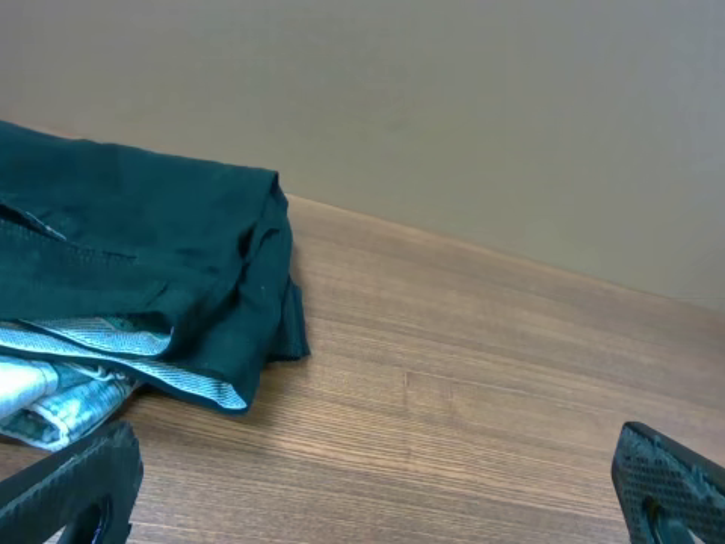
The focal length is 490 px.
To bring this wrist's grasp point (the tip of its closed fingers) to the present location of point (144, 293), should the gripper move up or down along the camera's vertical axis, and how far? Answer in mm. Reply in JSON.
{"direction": "up", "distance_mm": 22}

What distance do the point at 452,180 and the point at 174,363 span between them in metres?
0.43

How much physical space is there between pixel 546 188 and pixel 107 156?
474 millimetres

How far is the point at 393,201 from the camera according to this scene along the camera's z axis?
618mm

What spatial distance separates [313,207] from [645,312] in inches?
17.40

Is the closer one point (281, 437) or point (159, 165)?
point (281, 437)

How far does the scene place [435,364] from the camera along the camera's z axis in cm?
40.4

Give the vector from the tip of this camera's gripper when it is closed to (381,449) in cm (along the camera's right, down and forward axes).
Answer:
(1.0, 8.0, 21.9)

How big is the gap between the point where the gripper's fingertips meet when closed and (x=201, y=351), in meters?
0.19

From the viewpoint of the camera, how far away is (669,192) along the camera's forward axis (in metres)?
0.59

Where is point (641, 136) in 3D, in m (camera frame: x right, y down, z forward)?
(0.324, -0.157, 0.555)

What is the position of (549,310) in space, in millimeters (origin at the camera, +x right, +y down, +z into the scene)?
(209, 43, 540)

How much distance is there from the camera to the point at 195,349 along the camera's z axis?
0.863 ft

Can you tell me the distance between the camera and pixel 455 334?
449mm

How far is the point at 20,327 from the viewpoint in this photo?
24.3cm

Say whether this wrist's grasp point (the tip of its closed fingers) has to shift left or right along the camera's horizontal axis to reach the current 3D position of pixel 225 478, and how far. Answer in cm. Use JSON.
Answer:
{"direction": "left", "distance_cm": 7.7}

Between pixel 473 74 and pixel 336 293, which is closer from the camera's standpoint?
pixel 336 293

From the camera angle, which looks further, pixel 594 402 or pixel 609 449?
pixel 594 402

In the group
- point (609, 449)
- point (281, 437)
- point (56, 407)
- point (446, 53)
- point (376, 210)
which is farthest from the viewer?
point (376, 210)

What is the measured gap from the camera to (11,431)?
0.25 meters

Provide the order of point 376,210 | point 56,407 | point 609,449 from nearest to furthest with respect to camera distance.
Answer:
point 56,407 → point 609,449 → point 376,210

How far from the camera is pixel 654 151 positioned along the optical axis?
1.847 ft

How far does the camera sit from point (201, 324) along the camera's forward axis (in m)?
0.28

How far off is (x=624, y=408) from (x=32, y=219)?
18.79 inches

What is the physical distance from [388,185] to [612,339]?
31.3cm

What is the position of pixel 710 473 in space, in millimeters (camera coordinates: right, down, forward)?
(51, 29, 69)

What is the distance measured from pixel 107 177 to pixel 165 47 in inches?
8.90
